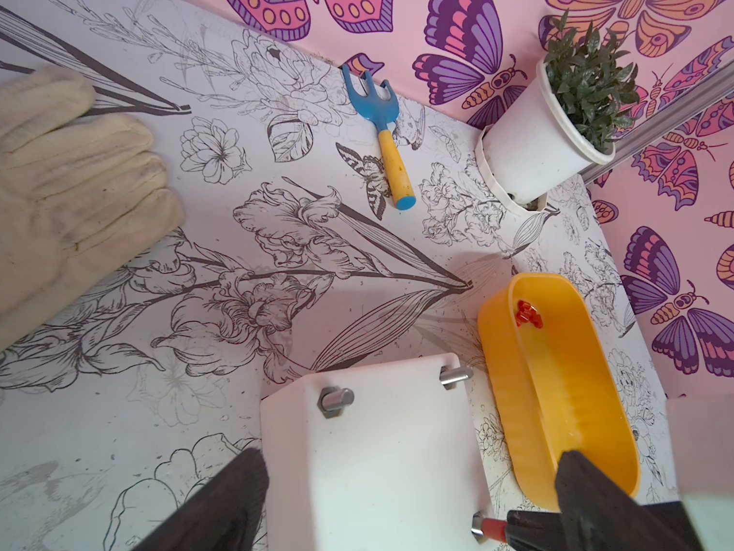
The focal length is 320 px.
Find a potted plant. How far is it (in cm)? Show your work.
Position in the image: (542, 145)
Endpoints: (521, 94), (614, 152)
Apparent size = √((614 - 521)² + (152 - 94)²) = 110 px
Actual size ≈ 15.8 cm
Depth = focal length × actual size / apparent size = 320 × 15.8 / 110 = 46.0 cm
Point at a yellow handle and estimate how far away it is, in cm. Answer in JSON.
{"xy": [384, 136], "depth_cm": 40.7}
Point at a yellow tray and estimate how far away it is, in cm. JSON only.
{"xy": [507, 402], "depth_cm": 35.3}
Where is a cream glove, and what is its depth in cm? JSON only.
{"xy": [41, 190], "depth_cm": 20.8}
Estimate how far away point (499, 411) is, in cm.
37.5
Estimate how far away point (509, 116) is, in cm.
49.0
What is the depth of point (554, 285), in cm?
43.5
